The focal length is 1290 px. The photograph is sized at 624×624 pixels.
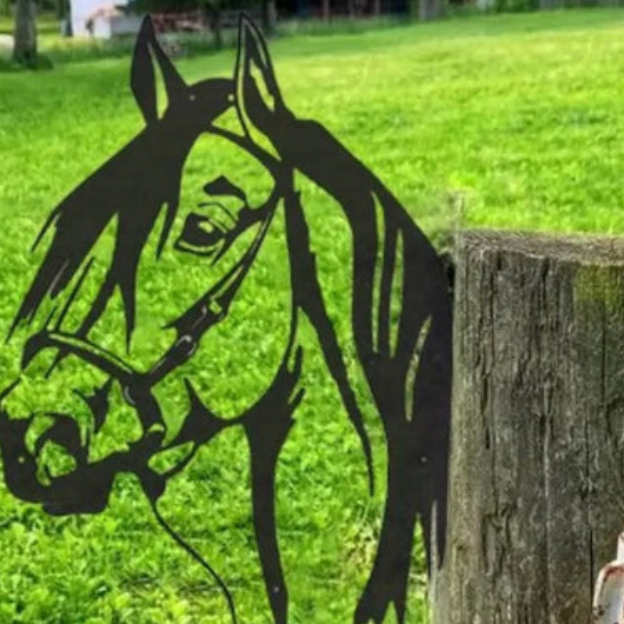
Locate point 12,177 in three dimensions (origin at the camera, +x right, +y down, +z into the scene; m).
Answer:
(-2.12, -0.95, 9.26)

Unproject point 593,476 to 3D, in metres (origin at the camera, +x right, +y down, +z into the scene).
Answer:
(0.31, 0.18, 1.43)

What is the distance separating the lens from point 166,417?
1.96 meters

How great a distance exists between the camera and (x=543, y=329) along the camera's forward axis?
4.68 ft

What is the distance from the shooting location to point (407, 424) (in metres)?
1.71

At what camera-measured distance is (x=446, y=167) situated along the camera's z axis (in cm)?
802

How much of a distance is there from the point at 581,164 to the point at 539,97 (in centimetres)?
255

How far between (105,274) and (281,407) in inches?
12.8

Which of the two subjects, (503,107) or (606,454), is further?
(503,107)

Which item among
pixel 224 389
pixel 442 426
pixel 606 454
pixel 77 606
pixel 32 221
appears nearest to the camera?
pixel 606 454

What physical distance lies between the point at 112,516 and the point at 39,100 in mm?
10873

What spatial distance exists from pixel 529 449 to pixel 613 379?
0.41ft

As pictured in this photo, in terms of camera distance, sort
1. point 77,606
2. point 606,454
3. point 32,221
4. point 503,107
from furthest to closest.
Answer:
point 503,107 > point 32,221 > point 77,606 > point 606,454

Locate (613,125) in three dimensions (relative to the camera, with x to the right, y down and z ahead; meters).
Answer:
(2.08, -1.28, 8.93)

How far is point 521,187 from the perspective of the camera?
729 cm

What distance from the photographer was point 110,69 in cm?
1747

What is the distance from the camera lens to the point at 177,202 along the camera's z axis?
5.77 ft

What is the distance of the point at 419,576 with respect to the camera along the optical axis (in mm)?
3624

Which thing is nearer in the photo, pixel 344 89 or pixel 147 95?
pixel 147 95

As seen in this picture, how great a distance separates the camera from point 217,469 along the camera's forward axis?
4.38m

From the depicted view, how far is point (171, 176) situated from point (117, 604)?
7.09 feet

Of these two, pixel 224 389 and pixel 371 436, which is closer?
pixel 371 436

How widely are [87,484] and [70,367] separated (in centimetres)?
347
